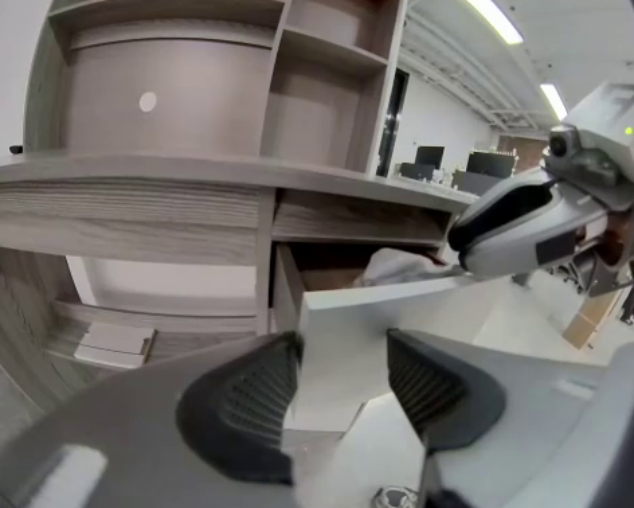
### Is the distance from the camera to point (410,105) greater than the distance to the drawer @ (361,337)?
Yep

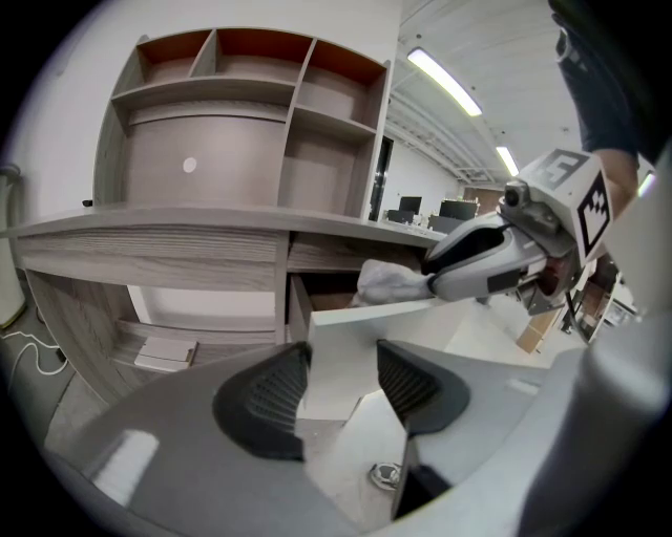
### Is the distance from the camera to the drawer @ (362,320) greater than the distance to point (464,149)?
Nope

